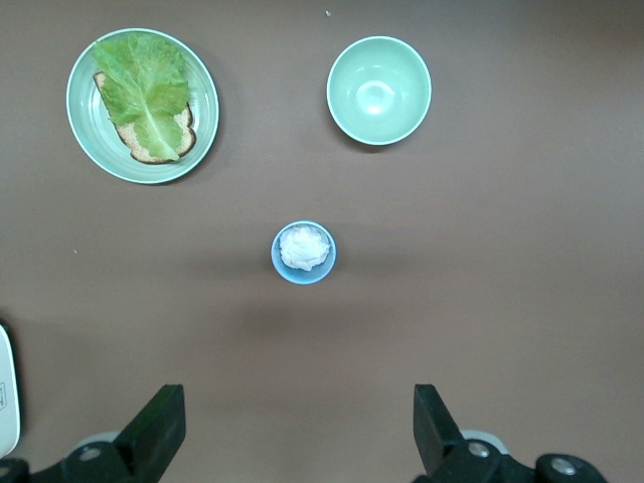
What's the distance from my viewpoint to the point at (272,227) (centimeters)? 57.5
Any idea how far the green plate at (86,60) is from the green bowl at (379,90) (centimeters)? 39.4
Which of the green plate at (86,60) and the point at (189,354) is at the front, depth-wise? green plate at (86,60)
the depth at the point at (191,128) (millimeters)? 540
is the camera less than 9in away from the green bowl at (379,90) no
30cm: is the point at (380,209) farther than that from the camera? yes
